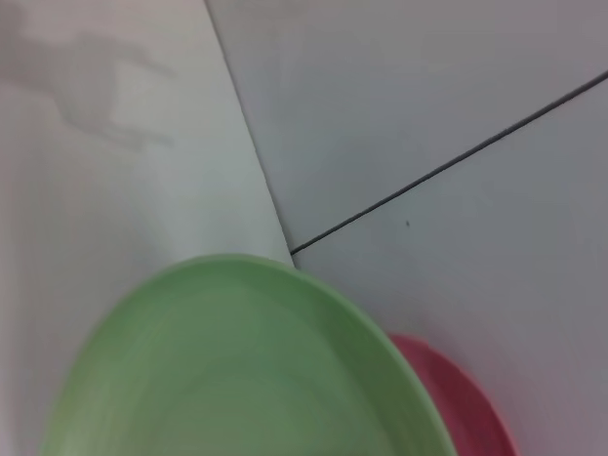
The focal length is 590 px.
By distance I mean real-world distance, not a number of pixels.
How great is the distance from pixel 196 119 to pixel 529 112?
0.984 feet

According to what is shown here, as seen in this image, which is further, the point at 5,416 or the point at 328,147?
the point at 328,147

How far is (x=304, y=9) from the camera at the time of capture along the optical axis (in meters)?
0.518

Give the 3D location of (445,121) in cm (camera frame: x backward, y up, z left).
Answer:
(-43.2, 7.8, -10.3)

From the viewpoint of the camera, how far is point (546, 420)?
40.6 centimetres

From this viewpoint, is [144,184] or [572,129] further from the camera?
[144,184]

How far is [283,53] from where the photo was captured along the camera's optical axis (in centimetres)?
54.6

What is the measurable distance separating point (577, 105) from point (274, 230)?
290 millimetres

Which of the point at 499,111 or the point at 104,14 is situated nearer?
the point at 499,111

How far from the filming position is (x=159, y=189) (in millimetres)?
499

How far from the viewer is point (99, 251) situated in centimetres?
44.1

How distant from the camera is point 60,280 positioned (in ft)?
1.360

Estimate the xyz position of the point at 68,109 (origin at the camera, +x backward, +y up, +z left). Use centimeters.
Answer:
(-47.0, 9.3, 18.4)

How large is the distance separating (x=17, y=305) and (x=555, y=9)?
1.276 ft

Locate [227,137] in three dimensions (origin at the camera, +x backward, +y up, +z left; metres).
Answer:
(-0.572, 0.088, 0.073)

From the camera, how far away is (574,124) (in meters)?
0.369

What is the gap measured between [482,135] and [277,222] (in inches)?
8.90

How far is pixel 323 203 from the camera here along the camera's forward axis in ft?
1.754

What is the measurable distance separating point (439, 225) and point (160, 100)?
0.272m

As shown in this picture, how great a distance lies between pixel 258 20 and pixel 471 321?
13.35 inches

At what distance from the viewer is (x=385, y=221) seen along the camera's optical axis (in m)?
0.487
